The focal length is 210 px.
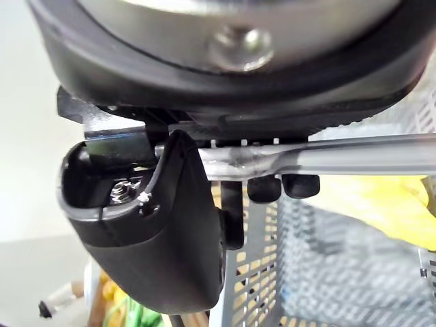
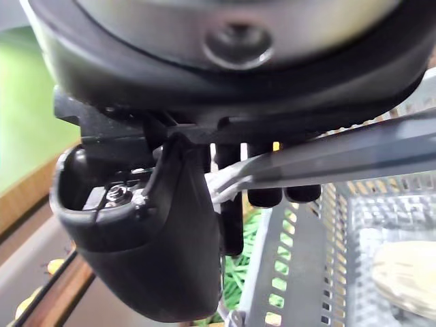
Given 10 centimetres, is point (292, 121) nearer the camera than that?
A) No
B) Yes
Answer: B
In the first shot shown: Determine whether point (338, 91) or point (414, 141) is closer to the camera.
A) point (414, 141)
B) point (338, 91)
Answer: B
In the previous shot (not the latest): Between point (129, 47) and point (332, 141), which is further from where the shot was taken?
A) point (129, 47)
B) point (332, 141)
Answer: B
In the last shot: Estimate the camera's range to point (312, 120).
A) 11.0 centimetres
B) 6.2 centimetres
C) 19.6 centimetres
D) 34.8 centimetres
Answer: B
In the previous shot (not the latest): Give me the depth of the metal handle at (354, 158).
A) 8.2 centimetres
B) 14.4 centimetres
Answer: A
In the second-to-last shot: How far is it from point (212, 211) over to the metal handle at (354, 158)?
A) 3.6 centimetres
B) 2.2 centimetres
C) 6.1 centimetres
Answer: C
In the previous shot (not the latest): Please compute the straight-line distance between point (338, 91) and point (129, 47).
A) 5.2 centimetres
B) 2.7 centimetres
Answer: A
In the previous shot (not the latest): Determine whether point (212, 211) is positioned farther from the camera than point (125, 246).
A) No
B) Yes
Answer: B
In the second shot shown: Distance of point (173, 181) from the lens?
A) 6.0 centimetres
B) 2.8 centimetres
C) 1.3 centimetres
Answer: A
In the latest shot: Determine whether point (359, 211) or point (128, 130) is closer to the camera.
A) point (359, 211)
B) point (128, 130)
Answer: B
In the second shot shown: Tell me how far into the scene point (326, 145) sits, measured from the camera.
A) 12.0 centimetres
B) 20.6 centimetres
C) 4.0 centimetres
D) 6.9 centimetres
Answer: D
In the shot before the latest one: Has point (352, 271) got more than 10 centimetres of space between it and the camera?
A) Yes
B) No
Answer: A
